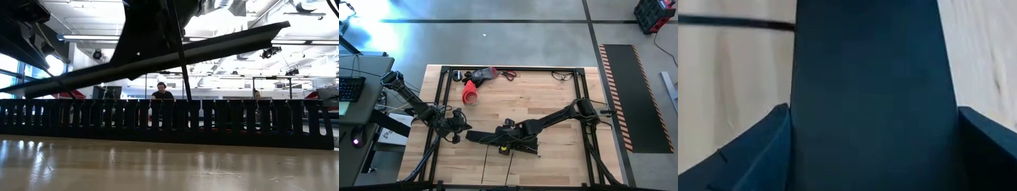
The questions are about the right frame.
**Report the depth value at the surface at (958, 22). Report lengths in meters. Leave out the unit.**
0.206

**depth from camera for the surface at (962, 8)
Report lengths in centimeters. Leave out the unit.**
20.8

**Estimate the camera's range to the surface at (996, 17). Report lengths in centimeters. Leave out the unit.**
20.5

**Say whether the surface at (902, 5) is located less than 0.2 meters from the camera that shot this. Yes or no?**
yes

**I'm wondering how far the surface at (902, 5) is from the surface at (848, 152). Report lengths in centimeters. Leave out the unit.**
4.9

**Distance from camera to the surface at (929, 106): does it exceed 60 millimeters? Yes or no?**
yes

